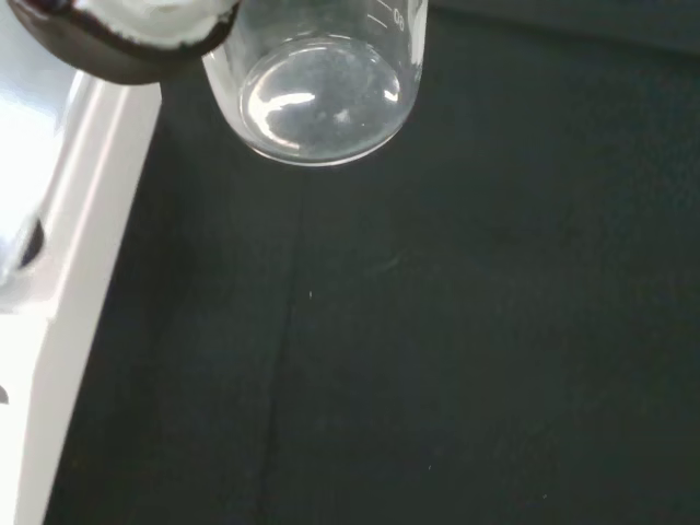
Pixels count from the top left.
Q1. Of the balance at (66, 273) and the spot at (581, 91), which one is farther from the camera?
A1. the spot at (581, 91)

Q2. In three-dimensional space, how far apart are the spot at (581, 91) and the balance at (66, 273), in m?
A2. about 0.304 meters

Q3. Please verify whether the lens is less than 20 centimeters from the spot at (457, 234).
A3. nope

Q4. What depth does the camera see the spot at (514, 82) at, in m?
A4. about 0.393 meters

